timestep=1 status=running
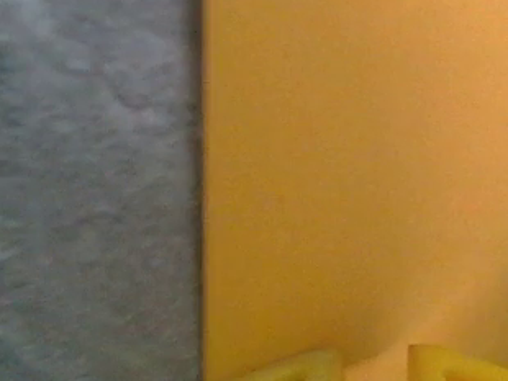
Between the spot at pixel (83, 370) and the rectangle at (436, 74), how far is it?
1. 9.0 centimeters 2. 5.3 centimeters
2
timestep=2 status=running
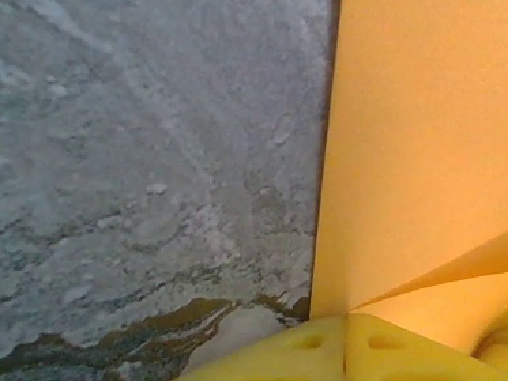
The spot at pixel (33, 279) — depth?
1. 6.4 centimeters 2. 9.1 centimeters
1
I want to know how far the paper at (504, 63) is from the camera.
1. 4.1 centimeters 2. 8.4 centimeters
2
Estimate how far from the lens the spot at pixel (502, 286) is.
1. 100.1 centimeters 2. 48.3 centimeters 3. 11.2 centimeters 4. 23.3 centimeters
3
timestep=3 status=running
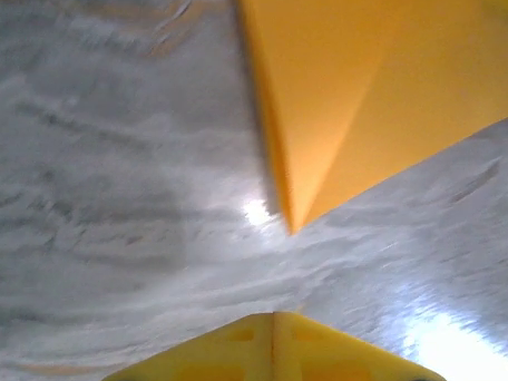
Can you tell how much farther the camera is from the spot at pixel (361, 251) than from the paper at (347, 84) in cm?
2.9 centimeters
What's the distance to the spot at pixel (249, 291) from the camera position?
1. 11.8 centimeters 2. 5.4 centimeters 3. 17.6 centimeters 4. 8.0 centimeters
1
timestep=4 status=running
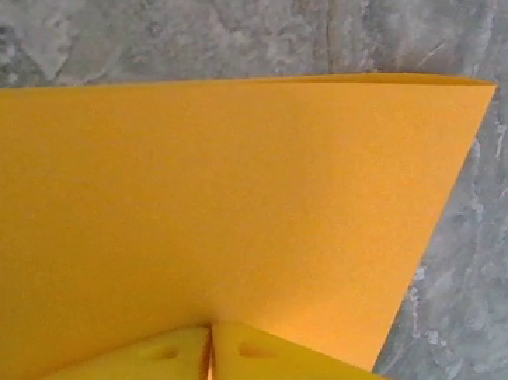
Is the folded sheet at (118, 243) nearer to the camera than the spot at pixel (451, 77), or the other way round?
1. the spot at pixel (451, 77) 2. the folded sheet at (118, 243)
2
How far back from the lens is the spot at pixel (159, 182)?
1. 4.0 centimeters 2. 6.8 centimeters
2
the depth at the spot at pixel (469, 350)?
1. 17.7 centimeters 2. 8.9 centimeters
1
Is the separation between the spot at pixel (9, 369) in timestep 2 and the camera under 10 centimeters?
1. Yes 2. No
1
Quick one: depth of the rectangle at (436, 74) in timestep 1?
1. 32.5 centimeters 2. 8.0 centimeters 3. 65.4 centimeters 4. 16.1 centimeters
2
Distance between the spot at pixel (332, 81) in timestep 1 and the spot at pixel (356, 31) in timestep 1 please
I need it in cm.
0.6 centimeters
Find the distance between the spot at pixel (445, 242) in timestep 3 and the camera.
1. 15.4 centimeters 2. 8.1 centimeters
1
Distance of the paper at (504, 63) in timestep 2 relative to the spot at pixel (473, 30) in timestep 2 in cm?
1.1 centimeters
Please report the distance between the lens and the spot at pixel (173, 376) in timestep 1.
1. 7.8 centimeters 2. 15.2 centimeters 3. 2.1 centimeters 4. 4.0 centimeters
1
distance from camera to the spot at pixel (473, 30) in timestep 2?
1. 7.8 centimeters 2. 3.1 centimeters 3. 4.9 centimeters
1
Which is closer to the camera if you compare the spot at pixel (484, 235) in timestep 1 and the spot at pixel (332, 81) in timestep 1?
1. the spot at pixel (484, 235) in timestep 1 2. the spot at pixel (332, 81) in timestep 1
2
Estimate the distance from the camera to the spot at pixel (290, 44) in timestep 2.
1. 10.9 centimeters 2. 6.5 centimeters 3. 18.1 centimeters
2
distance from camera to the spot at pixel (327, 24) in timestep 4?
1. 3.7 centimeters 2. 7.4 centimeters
2
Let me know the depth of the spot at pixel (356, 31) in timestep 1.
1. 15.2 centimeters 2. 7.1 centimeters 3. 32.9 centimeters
2
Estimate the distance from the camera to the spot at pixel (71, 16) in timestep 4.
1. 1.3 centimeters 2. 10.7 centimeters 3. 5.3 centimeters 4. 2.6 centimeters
3
